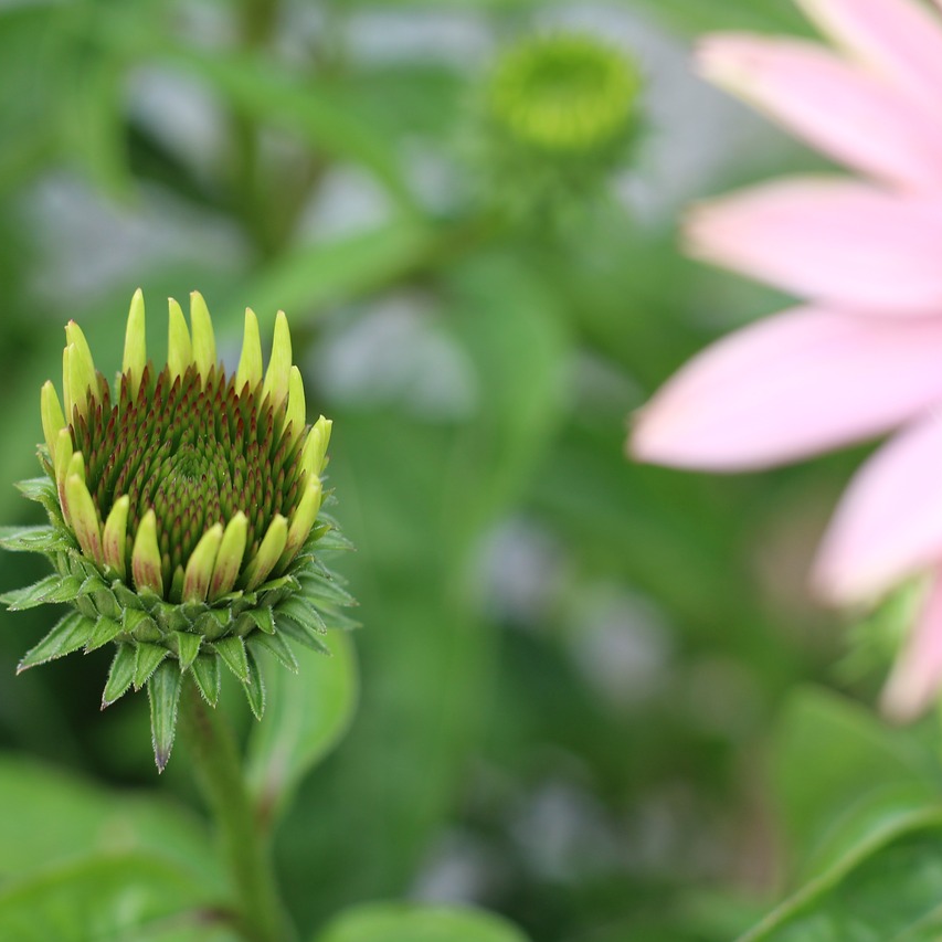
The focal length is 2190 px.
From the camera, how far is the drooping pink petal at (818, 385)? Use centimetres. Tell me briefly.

Somewhere near 17.5 centimeters.

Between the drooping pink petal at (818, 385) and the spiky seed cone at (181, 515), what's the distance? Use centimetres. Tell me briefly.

Around 5.2 centimeters, point to point.

